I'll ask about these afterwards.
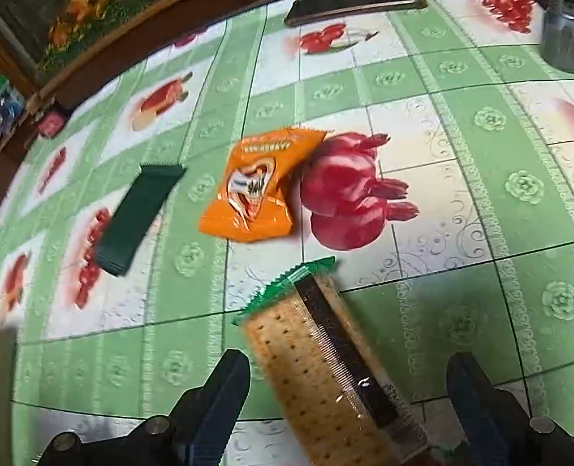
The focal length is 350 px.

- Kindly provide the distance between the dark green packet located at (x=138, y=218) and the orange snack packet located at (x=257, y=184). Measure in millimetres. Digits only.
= 109
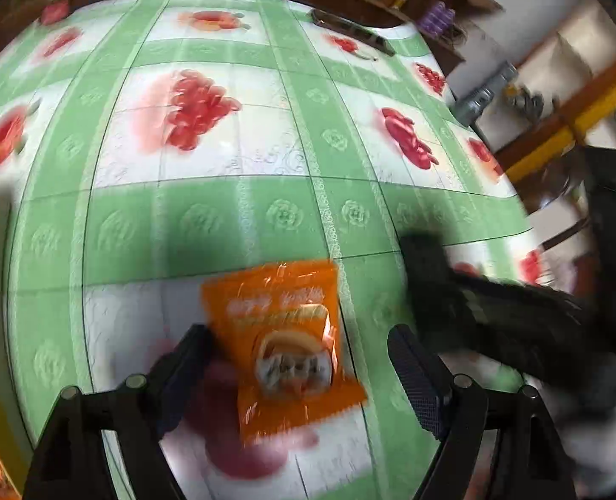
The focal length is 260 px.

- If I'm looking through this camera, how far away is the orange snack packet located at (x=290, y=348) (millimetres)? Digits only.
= 104
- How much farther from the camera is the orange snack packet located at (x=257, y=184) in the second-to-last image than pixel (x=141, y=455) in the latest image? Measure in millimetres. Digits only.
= 155
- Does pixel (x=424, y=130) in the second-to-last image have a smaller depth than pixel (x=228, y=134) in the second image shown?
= No
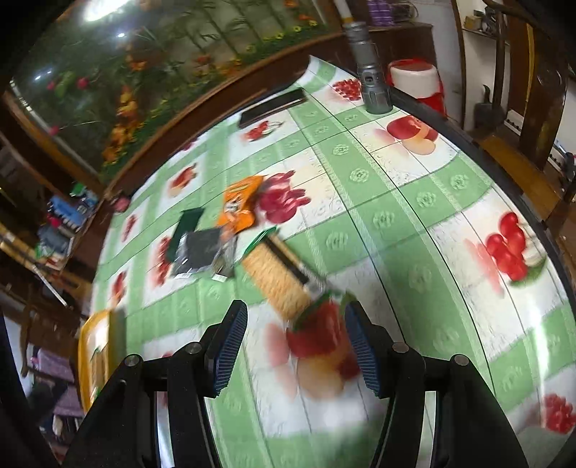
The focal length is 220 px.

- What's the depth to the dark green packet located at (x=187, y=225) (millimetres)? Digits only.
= 315
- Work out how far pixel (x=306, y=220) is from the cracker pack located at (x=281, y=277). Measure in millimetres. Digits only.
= 74
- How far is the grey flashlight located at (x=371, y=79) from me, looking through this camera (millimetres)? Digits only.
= 233
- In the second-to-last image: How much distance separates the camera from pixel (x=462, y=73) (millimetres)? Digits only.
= 1130
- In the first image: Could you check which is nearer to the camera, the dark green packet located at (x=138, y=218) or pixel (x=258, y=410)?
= pixel (x=258, y=410)
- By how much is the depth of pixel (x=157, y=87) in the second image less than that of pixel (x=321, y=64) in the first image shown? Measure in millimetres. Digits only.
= 130
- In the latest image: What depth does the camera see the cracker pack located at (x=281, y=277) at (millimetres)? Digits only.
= 196
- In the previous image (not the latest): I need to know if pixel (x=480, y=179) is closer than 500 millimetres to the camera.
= Yes
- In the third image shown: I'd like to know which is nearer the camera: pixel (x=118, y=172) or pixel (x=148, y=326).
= pixel (x=148, y=326)
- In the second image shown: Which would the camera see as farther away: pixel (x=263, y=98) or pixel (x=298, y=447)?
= pixel (x=263, y=98)
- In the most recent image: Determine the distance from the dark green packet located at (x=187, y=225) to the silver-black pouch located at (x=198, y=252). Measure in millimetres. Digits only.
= 95
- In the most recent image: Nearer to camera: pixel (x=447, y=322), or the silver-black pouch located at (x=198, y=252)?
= pixel (x=447, y=322)
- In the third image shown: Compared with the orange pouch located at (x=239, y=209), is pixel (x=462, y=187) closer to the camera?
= Yes
